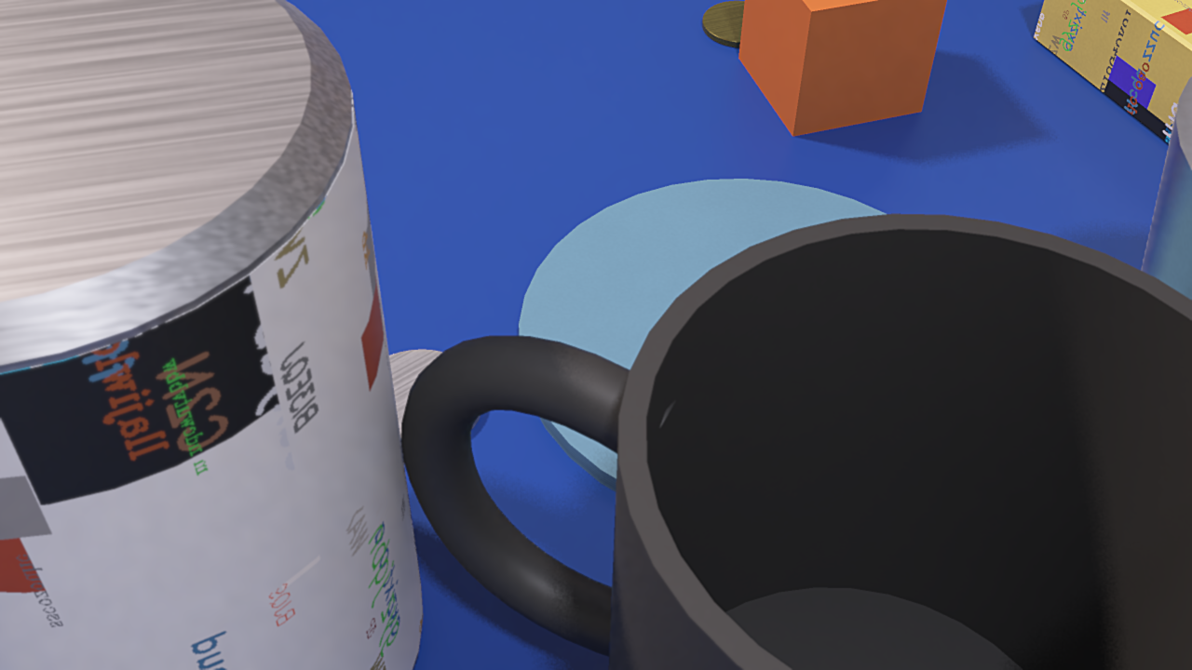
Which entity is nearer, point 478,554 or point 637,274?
point 478,554

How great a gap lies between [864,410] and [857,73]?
0.14 metres

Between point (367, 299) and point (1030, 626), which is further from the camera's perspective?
point (1030, 626)

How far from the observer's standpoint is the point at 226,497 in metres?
0.15

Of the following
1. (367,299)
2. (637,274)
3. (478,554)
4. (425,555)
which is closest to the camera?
(367,299)

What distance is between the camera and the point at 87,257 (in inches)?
5.00

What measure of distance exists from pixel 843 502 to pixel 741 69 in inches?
6.35

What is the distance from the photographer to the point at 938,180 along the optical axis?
1.021ft

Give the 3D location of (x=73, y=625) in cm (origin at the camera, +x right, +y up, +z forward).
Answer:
(-5.9, -3.3, 15.2)

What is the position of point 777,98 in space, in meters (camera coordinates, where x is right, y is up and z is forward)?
(0.044, 0.058, 0.327)

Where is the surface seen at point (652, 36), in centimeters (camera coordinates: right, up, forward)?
(1.5, 7.8, 35.2)

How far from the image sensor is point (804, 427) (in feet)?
0.64

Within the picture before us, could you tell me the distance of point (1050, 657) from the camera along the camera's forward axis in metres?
0.21

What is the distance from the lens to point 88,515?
14.0cm

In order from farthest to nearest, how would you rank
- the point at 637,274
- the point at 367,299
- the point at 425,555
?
the point at 637,274
the point at 425,555
the point at 367,299

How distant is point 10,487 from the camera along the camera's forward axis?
13.4cm

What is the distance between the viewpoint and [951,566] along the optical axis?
21.6 centimetres

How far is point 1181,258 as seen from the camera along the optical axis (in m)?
0.20

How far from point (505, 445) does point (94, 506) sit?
4.72 inches

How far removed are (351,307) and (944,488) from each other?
3.88 inches

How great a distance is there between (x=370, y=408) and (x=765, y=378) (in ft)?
0.18

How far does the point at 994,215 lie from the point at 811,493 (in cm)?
12.2
